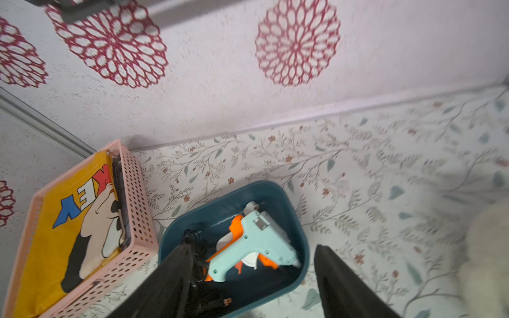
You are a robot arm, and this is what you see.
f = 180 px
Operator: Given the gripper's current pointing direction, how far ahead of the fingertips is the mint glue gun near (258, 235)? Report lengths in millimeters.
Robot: ~141 millimeters
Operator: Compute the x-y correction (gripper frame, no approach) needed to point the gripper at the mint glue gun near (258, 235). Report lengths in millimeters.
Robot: right 9 millimeters, down 148 millimeters
